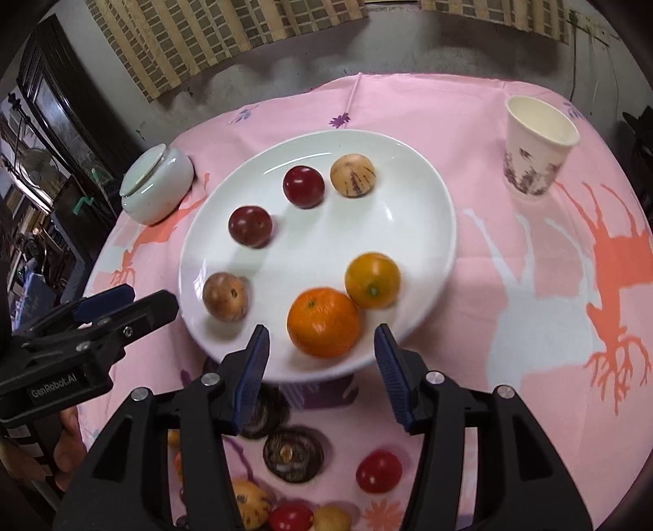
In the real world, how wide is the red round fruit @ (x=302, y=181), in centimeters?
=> 3.9 centimeters
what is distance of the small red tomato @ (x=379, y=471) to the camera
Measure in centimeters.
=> 11.1 centimeters
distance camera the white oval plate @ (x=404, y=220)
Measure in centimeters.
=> 20.5 centimeters
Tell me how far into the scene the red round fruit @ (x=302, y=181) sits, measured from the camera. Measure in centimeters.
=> 22.0 centimeters
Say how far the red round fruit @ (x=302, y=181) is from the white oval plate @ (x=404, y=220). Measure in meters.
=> 0.098 meters
